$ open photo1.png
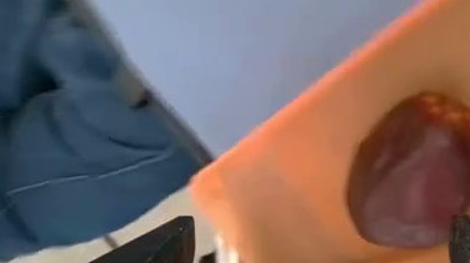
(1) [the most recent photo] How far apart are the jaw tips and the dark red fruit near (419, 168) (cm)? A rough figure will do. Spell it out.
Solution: Nine centimetres
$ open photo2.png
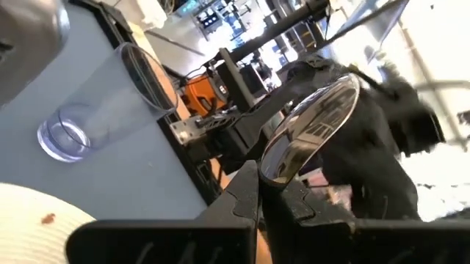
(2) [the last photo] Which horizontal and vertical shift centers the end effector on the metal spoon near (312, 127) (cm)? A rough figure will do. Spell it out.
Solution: Right: two centimetres / up: three centimetres
